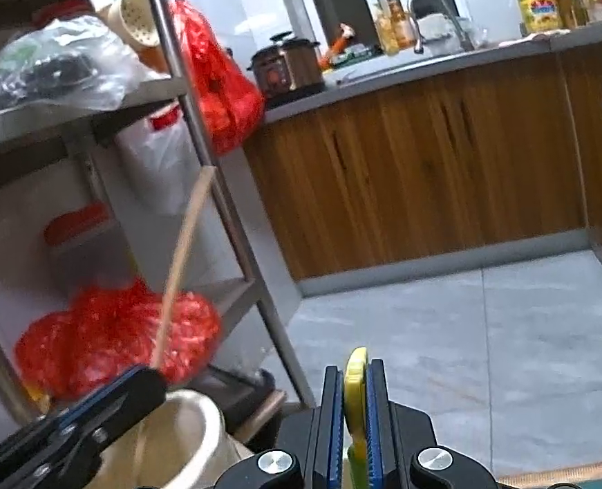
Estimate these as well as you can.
<question>Out of point x=270, y=309 and point x=518, y=77, which one is the farther away?</question>
<answer>Point x=518, y=77</answer>
<question>For my depth test, please say which of point x=326, y=234 and point x=15, y=145 is the farther object.</question>
<answer>Point x=326, y=234</answer>
<question>Looking at this photo, is point x=580, y=115 farther from the camera than point x=405, y=44? Reply YES or NO.</question>
<answer>NO</answer>
<question>How far back from the lens is point x=13, y=297? Roughly is fine.</question>
<answer>28in</answer>
<question>Measure point x=518, y=77 to point x=270, y=309, straight line. Roughly is fine.</question>
<answer>43in</answer>
